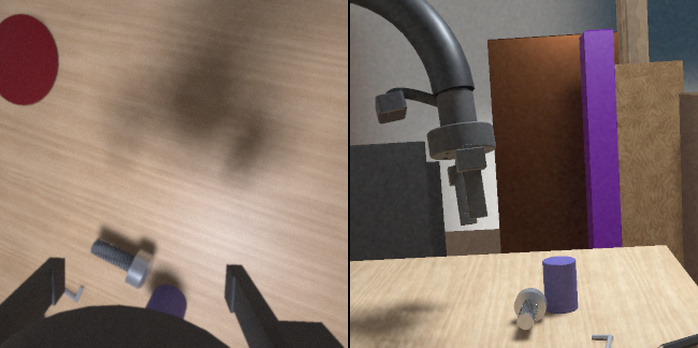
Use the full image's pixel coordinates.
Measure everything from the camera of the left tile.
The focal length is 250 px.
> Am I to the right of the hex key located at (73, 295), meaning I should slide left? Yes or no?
yes
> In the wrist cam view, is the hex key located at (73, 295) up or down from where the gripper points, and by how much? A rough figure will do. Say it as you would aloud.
down eleven centimetres
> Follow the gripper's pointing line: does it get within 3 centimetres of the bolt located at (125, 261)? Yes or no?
no
